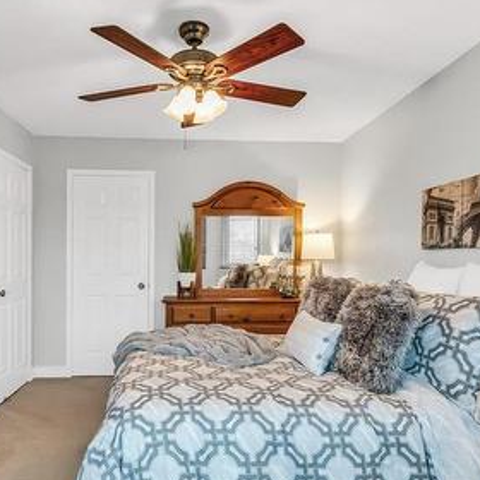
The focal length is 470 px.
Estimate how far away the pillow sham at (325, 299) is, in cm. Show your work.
Edge pixels: (346, 277), (320, 320)
Physical span ≈ 29.2 cm
Apparent span = √((346 - 320)² + (320 - 277)²) = 50 px
Depth = focal length · physical span / apparent span = 470 · 29.2 / 50 = 274.5 cm
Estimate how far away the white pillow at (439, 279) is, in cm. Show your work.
Edge pixels: (409, 275), (459, 282)
Physical span ≈ 29.5 cm
Apparent span = √((459 - 409)² + (282 - 275)²) = 50 px
Depth = focal length · physical span / apparent span = 470 · 29.5 / 50 = 277.3 cm
